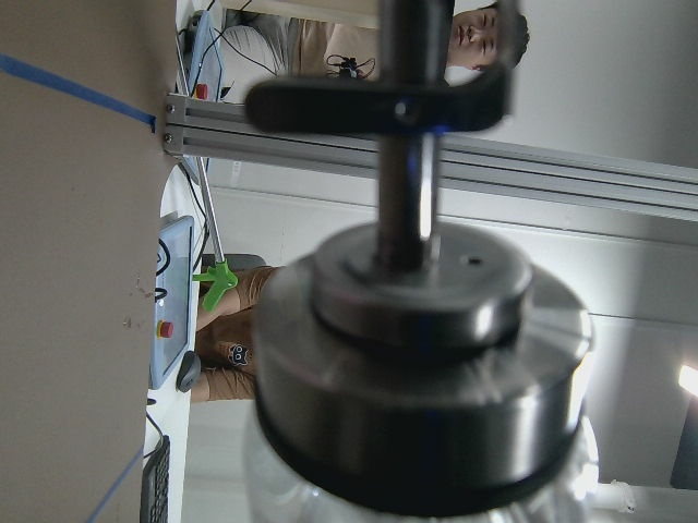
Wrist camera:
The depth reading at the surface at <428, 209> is 148 mm.
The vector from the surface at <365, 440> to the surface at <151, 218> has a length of 509 mm.
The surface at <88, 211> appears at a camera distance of 420 mm.
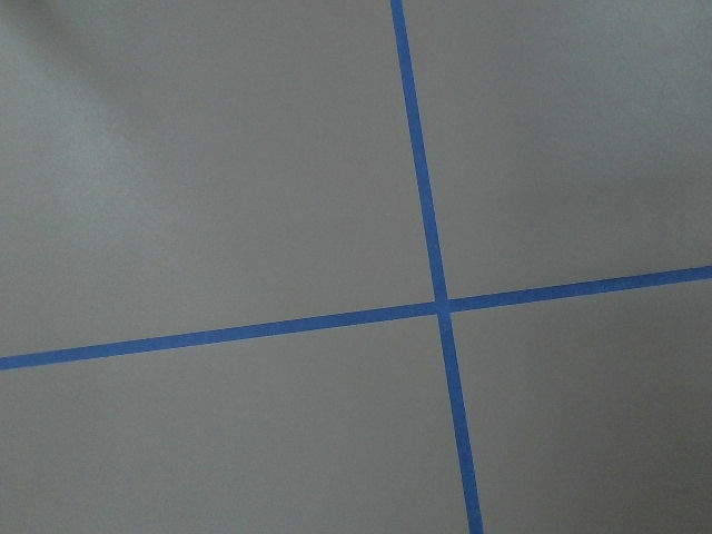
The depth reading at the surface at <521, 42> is 434 mm.
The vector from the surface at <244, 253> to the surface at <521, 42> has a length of 290 mm.
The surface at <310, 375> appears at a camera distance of 403 mm.
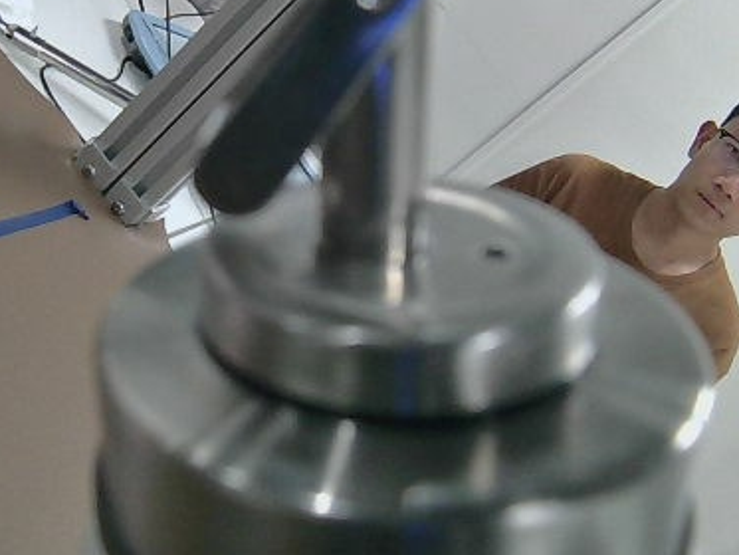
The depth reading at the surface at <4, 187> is 545 mm.
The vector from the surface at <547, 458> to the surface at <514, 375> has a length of 13 mm.
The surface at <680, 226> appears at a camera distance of 1498 mm.
